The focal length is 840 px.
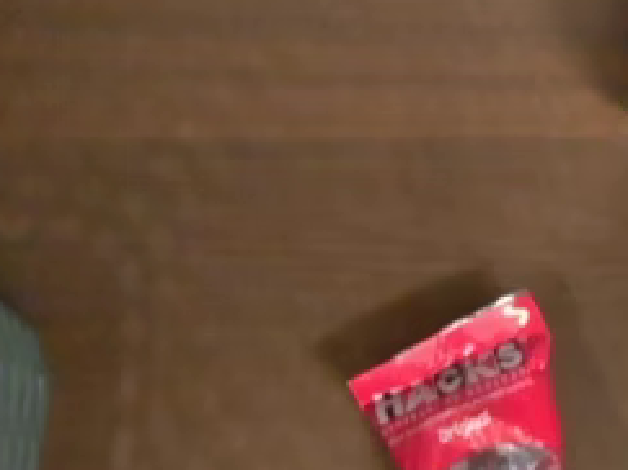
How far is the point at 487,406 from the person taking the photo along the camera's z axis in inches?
18.20

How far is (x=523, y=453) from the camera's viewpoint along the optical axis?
0.45 meters

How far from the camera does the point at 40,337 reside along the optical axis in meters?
0.53

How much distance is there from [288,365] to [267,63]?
7.86 inches

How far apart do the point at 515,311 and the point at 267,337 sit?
0.15 meters

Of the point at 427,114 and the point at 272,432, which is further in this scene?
the point at 427,114

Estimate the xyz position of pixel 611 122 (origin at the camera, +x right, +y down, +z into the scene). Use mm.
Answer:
(195, -73, 533)

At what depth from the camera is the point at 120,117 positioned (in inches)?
22.01

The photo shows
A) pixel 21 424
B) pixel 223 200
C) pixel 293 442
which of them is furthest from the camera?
pixel 223 200

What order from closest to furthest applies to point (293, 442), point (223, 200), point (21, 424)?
point (21, 424)
point (293, 442)
point (223, 200)

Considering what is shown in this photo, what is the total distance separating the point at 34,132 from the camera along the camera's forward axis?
0.56 meters

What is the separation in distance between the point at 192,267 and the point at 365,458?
0.509ft

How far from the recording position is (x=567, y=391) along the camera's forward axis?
19.47 inches

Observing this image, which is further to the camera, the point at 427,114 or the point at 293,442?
the point at 427,114

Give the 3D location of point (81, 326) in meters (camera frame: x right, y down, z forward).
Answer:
(-0.140, 0.055, 0.526)

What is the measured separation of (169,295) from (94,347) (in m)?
0.05

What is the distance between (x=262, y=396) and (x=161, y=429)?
2.41 inches

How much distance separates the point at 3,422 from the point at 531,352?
0.910 ft

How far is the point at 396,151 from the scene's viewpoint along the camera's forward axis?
1.768 ft

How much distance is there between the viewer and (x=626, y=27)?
0.55m

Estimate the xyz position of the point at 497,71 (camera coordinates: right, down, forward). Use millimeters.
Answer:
(123, -109, 547)

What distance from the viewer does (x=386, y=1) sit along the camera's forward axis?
0.57 meters

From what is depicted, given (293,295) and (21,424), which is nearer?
(21,424)
